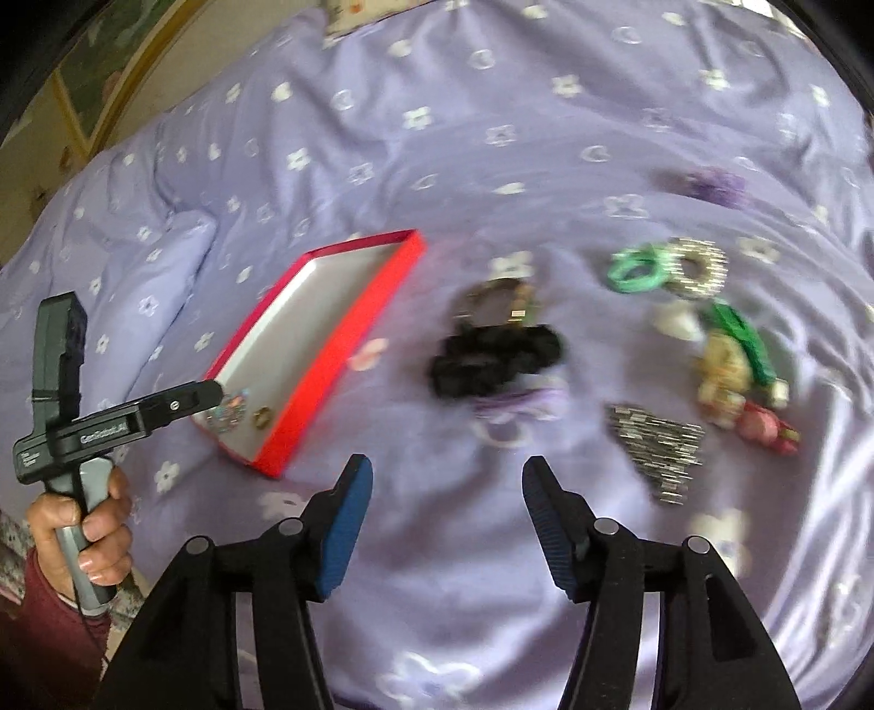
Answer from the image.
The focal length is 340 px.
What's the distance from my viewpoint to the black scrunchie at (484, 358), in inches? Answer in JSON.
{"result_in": 8}
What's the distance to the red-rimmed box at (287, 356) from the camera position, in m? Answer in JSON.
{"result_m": 0.34}
